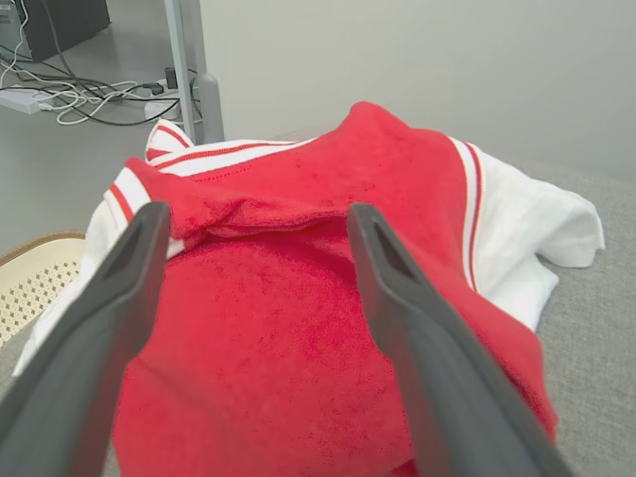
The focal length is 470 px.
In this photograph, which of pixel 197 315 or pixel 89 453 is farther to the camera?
pixel 197 315

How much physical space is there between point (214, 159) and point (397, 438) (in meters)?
0.141

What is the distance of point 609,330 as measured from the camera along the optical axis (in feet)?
0.812

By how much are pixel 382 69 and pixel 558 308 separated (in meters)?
0.541

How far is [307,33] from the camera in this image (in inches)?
28.77

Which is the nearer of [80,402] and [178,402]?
[80,402]

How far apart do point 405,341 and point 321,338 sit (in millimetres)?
79

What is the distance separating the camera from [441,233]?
0.196 meters

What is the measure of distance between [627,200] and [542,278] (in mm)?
133

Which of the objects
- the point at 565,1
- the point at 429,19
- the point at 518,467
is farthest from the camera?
the point at 429,19

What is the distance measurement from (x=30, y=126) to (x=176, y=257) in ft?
4.563

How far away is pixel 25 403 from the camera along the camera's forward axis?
6.2 cm

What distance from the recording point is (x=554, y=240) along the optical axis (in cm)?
27.8

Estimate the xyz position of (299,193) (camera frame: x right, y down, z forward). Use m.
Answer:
(-0.009, -0.020, 0.206)

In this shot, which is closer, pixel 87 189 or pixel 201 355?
pixel 201 355

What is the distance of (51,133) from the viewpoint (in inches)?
48.68

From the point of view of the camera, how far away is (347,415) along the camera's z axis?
14.4cm

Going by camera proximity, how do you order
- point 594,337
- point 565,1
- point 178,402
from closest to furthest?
point 178,402 → point 594,337 → point 565,1

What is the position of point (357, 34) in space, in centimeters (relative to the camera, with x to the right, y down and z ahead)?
(6.1, -31.3, 69.0)

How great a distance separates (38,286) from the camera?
23.32 inches

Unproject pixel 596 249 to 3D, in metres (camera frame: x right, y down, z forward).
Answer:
(0.164, 0.006, 0.291)

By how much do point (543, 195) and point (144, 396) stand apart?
8.23 inches

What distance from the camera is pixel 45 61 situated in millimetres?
1598
